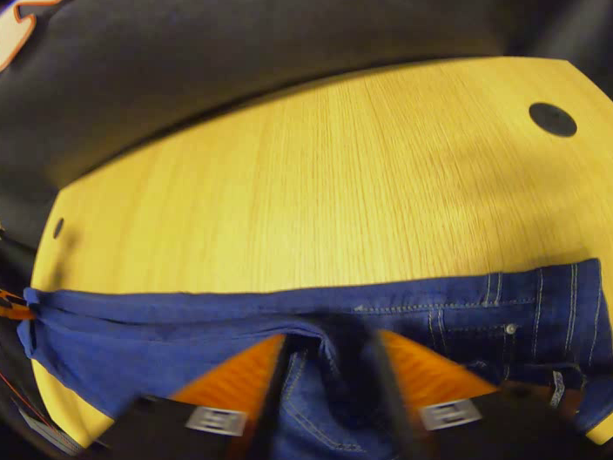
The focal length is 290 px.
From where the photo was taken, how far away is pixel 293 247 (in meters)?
0.233

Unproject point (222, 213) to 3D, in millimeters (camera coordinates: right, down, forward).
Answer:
(-85, -18, 276)

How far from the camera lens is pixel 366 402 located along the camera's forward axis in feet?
0.431

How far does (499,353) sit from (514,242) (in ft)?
0.311

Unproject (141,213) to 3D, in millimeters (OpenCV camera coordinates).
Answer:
(-219, -22, 327)

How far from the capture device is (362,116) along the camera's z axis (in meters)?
0.275

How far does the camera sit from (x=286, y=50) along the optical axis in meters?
0.259

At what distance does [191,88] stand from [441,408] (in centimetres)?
40.5

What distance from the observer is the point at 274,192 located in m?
0.267

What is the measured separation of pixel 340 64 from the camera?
0.286 m

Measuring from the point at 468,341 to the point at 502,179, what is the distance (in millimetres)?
152

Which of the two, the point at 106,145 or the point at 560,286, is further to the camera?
the point at 106,145

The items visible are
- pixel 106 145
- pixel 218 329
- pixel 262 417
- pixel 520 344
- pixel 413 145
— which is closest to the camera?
pixel 262 417

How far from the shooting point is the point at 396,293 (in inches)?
7.25

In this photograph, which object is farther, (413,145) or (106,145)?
(106,145)

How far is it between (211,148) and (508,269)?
35.2 cm

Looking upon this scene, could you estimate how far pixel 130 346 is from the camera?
224 mm

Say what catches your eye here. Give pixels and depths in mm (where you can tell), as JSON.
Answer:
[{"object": "jeans", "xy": [329, 319]}, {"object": "table", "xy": [338, 187], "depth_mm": 245}]
